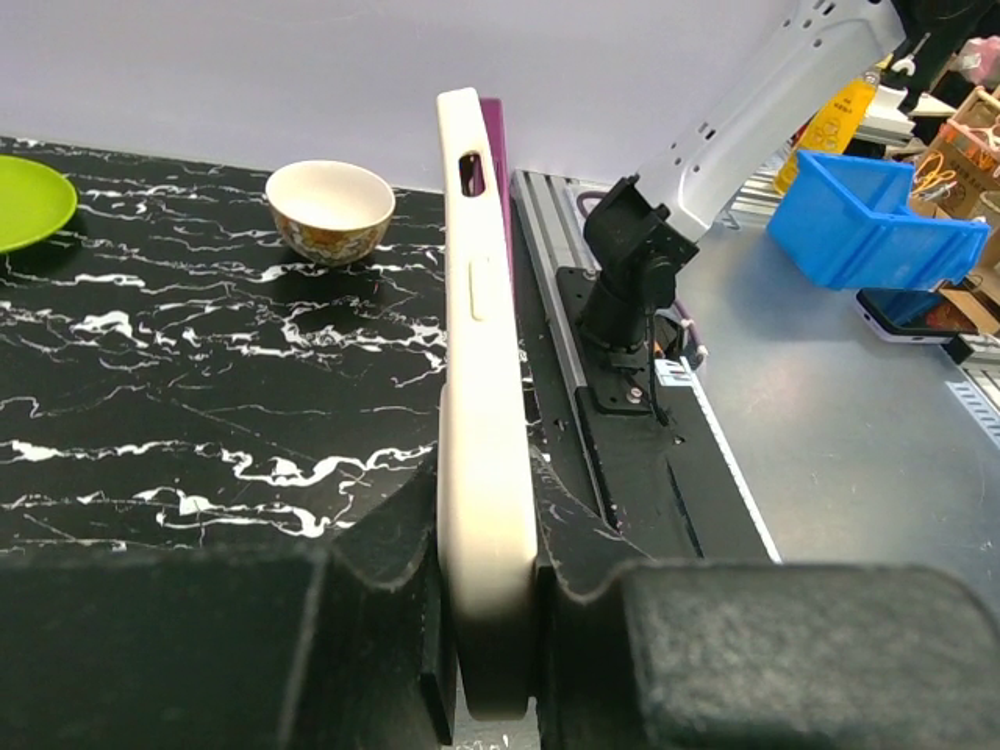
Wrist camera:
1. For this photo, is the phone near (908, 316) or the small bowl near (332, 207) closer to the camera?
the small bowl
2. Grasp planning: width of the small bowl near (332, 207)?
about 10.9 centimetres
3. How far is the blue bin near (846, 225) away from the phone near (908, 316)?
about 14.4 centimetres
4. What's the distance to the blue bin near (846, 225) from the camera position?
about 72.7 centimetres
